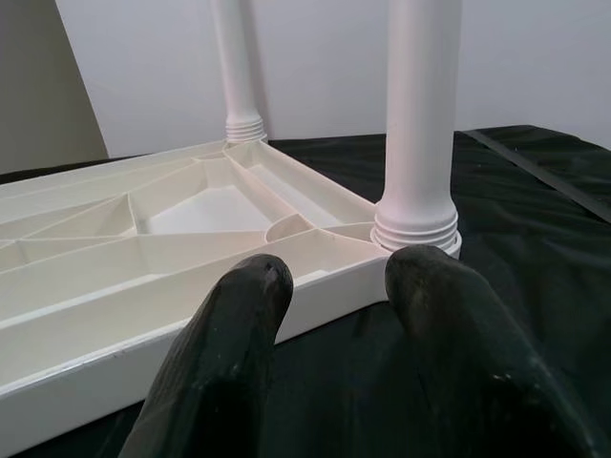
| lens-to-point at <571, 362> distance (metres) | 0.19 |
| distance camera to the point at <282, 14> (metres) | 0.49 |
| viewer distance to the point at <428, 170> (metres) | 0.23 |
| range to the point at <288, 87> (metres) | 0.52 |
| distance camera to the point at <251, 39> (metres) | 0.50 |
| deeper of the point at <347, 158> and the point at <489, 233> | point at <347, 158> |
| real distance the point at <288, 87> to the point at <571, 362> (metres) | 0.44 |
